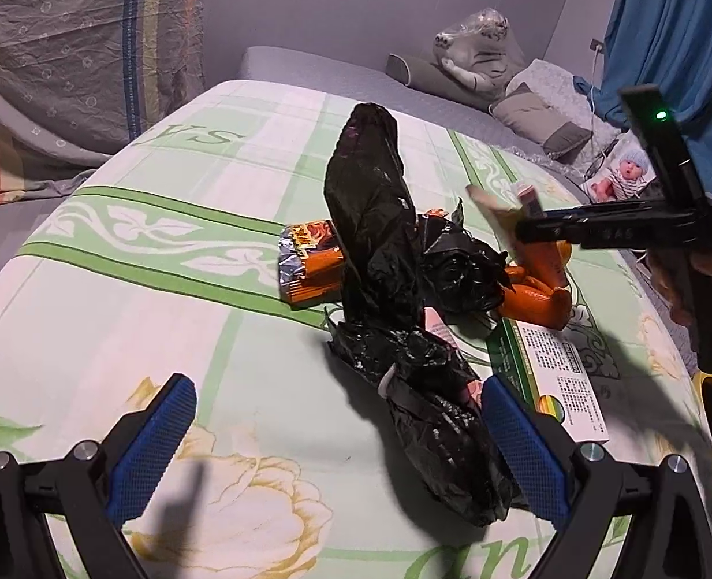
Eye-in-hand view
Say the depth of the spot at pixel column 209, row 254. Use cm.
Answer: 22.1
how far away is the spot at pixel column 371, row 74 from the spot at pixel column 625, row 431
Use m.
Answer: 1.774
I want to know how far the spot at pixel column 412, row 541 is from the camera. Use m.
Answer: 0.127
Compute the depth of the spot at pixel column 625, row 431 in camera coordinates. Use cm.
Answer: 20.5
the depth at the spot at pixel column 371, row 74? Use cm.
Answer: 152.8
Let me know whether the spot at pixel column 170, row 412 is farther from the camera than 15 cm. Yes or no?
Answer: No
